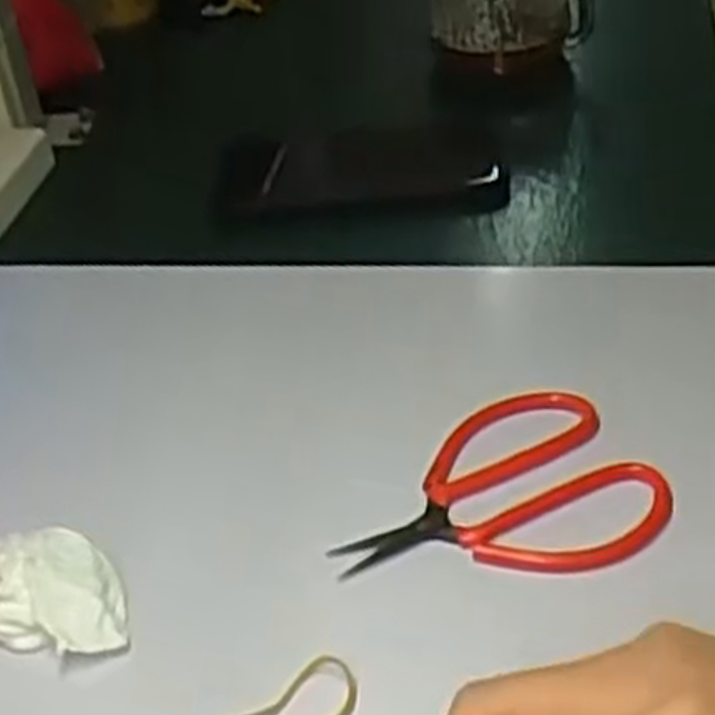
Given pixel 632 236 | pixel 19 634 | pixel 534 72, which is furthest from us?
pixel 632 236

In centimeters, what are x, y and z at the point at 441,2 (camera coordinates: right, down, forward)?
(5.3, -22.3, 74.1)

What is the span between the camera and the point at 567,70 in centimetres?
76.7

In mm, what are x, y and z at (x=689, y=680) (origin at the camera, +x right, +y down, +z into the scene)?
(77, 75, 288)

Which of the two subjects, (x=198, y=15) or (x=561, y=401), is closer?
(x=561, y=401)

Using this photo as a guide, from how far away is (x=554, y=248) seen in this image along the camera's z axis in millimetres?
604

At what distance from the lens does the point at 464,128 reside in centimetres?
79.7

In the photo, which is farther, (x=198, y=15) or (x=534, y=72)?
(x=198, y=15)

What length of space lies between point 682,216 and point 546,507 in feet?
1.620

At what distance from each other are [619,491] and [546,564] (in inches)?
1.68

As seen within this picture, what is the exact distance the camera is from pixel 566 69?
76.6cm

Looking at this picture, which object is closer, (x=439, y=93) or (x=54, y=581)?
(x=54, y=581)

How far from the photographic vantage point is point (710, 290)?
0.538 metres

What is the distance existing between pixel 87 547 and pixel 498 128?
47.5cm

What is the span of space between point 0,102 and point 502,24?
0.314 meters

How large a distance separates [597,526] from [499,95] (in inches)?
16.77

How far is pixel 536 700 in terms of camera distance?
29.7 centimetres

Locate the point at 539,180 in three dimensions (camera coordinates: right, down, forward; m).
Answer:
(0.100, -0.097, 0.652)

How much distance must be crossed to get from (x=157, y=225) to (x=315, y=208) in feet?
0.312

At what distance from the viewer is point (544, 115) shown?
0.783 meters

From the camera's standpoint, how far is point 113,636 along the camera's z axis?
39.4cm

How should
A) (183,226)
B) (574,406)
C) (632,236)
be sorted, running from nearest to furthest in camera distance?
1. (574,406)
2. (183,226)
3. (632,236)

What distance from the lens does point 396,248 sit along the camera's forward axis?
66.8cm
